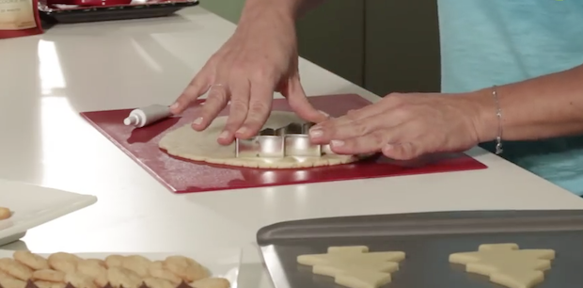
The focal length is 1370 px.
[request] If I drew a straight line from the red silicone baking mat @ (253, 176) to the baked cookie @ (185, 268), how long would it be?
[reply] My estimate is 0.30 m.
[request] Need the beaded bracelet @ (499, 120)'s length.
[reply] Around 0.07 m, longest side.
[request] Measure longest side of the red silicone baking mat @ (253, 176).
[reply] It's 0.39 m long.
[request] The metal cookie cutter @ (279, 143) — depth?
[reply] It's roughly 1.33 m from the lens.
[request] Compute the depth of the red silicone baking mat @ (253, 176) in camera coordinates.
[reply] 1.28 m.
